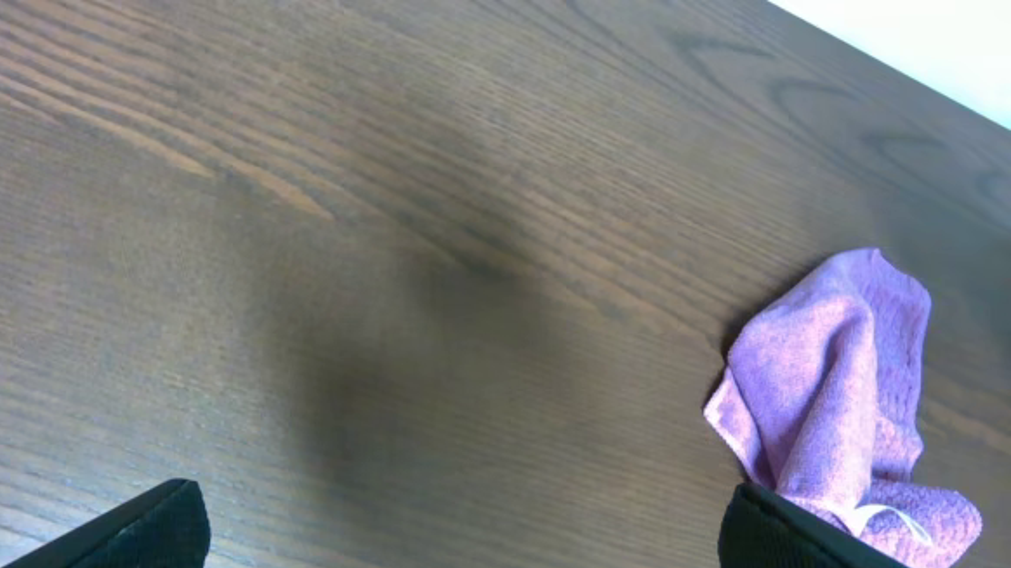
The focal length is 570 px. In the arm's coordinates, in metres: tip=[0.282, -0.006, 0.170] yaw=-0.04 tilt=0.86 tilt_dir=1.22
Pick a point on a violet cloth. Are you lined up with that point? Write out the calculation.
Violet cloth: at (812, 407)
Going straight down, the gripper lands at: (324, 513)
Gap right in the image ≈ 0.268 m
Gap up in the image ≈ 0.061 m
Image right, in the arm's axes = (cos(yaw), sin(yaw)) = (cos(-0.04), sin(-0.04)) = (0.999, -0.040)
Image up, in the arm's axes = (-sin(yaw), cos(yaw)) = (0.040, 0.999)
Move = gap right × image right + gap up × image up = 0.268 × (0.999, -0.040) + 0.061 × (0.040, 0.999) = (0.270, 0.050) m
Target = tip + move = (0.282, -0.006) + (0.270, 0.050) = (0.552, 0.044) m
Distance to move = √(0.270² + 0.050²) = 0.275 m
Lined up (within 0.02 m)? 0.275 ≥ 0.02, so no
